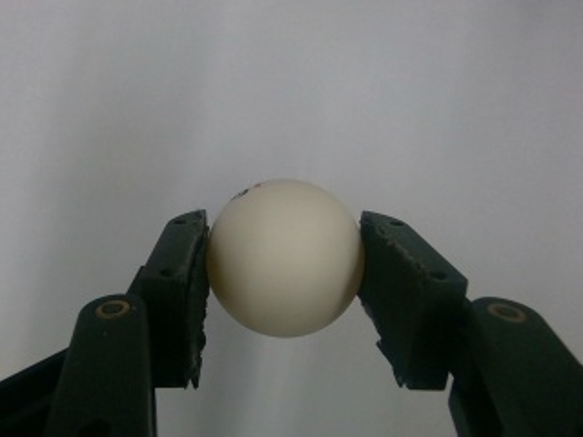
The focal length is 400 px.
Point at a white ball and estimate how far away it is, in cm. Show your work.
Position in the image: (285, 243)
Endpoints: (208, 258), (361, 258)
Apparent span = 361 - 208 = 153 px
True span ≈ 3.3 cm
Distance from the camera = focal length · true span / apparent span = 400 · 3.3 / 153 = 8.6 cm
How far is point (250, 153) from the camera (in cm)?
18.0
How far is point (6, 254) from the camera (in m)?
0.187
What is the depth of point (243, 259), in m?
0.081
